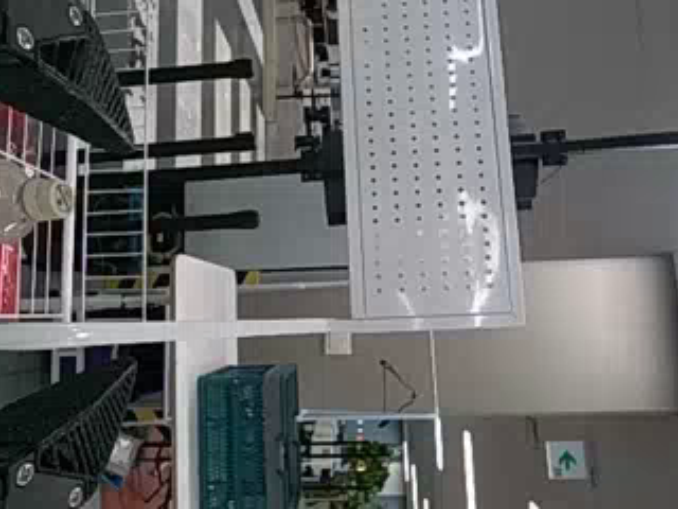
[INFO] camera-to-pixel x=577, y=98 distance: 3.00 metres
[INFO] pixel x=179, y=274 range from camera: 1.20 metres
[INFO] distance pixel x=577, y=98 to pixel x=407, y=350: 2.07 metres
[INFO] pixel x=587, y=191 distance from viewpoint: 2.86 metres
[INFO] real distance pixel x=278, y=276 to pixel x=587, y=191: 1.96 metres
